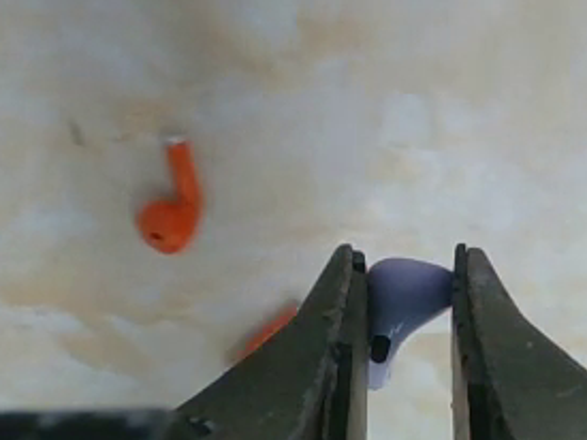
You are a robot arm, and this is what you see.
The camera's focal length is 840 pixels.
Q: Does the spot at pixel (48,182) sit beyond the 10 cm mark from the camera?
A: Yes.
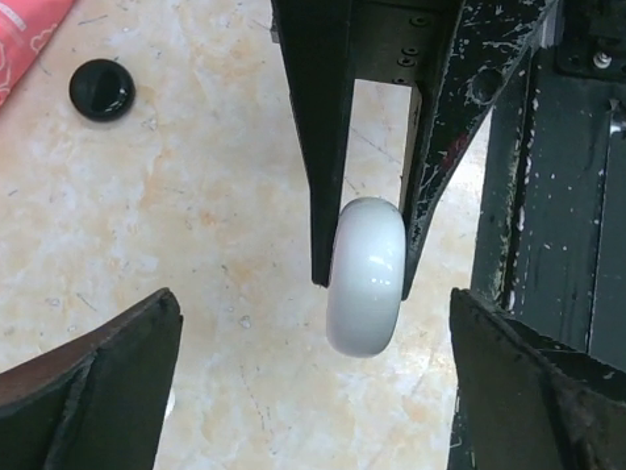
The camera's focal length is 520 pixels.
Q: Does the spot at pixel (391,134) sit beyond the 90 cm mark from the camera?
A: No.
